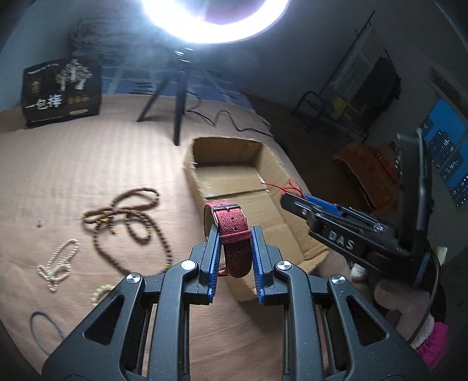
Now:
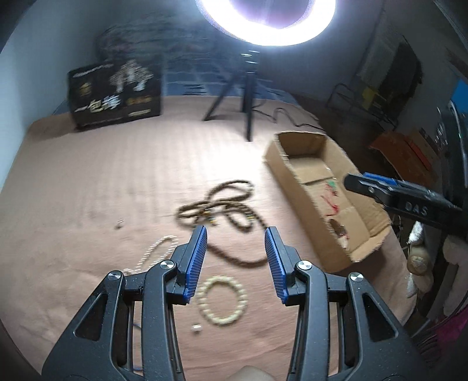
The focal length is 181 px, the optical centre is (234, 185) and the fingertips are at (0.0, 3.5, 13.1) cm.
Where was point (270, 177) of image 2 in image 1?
[185, 186]
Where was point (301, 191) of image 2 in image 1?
[203, 206]
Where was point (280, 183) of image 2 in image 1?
[193, 194]
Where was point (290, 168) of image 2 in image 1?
[195, 178]
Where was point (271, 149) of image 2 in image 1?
[187, 155]
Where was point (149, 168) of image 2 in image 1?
[71, 169]
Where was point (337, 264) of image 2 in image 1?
[241, 295]
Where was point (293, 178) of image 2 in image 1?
[197, 189]
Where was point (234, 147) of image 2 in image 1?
[157, 151]
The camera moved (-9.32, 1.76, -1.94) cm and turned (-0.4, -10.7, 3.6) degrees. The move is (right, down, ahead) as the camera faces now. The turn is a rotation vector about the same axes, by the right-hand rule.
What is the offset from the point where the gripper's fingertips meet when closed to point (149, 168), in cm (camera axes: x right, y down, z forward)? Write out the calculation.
In image 1: (71, 169)
Lens distortion: too large to triangulate
Depth: about 28.5 cm
Right of the camera: about -14.6 cm
Down from the camera: about -2.9 cm
Offset = (right, down, depth) - fingertips = (-14.6, -2.9, 28.5) - (0.0, 3.5, 13.1) = (-14.6, -6.4, 15.4) cm
Would closing now pinch that exact spot? no
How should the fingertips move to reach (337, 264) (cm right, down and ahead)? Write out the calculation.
In image 1: (241, 295)
Lens distortion: too large to triangulate
Depth: about 20.4 cm
Right of the camera: about 14.4 cm
Down from the camera: about 11.1 cm
Offset = (right, down, depth) - fingertips = (14.4, 11.1, 20.4) - (0.0, 3.5, 13.1) = (14.4, 7.6, 7.3) cm
Would closing now pinch that exact spot? no
